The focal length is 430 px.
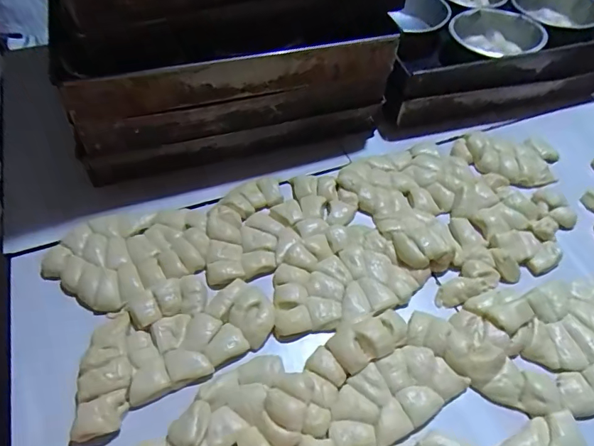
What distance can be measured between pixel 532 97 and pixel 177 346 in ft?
2.362

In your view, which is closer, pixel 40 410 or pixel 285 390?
pixel 285 390

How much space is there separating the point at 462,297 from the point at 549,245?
15.1cm

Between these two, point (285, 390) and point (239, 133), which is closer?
point (285, 390)

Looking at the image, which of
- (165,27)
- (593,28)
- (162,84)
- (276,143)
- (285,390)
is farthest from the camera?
(593,28)

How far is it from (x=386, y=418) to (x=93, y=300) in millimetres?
356

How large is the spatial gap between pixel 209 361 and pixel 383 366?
7.37 inches

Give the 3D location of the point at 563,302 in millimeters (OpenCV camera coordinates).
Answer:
(321, 96, 523)

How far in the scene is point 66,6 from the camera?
1.828ft

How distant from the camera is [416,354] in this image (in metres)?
0.473

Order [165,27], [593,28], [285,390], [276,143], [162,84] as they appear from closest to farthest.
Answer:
[285,390] → [162,84] → [165,27] → [276,143] → [593,28]

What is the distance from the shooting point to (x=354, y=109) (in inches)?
26.60

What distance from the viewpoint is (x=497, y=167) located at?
66.6 centimetres

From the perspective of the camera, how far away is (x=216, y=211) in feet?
1.920

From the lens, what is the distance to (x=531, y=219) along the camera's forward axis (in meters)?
0.609

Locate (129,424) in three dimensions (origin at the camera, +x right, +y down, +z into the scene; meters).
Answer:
(-0.253, 0.305, 0.656)

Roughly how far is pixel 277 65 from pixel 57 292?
422 mm

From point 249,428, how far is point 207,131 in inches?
15.10

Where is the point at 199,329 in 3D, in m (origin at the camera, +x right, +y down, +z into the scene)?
(-0.111, 0.120, 0.491)

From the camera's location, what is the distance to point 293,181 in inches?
25.39

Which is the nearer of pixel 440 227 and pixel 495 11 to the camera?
pixel 440 227

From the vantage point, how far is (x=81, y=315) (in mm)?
613

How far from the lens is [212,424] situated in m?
0.428
